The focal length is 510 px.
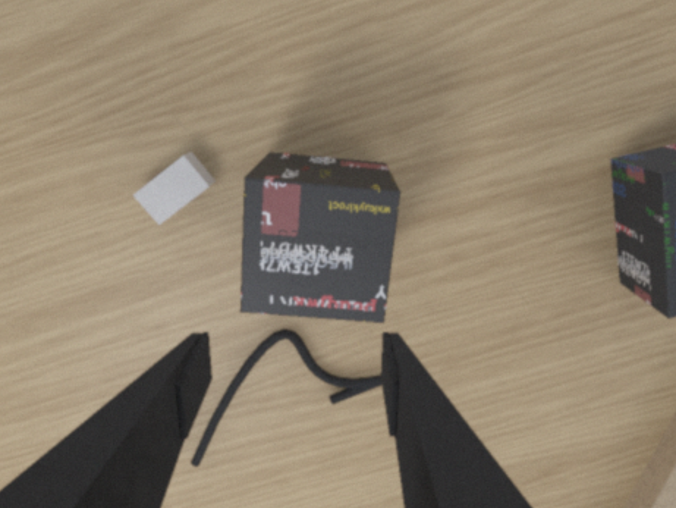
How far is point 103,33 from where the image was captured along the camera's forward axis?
257 millimetres

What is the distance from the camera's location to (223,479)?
1.140ft

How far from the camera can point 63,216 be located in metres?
0.29

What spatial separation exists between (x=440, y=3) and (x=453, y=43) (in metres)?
0.02

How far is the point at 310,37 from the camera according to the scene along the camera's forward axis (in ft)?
0.84

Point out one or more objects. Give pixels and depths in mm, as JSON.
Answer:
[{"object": "block", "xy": [175, 187], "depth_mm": 268}, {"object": "box", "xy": [318, 238], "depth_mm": 211}]

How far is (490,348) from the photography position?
1.030ft

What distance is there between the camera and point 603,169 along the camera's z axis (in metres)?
0.28

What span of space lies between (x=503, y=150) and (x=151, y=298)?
0.22 meters

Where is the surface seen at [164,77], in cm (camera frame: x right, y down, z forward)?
(-8.9, -9.2, 26.3)

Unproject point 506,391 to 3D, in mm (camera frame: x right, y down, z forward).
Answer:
(108, 88, 324)

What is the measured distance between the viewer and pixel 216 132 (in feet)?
0.89

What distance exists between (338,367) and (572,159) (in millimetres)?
184

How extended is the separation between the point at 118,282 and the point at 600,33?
0.30 meters

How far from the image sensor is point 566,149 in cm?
27.3
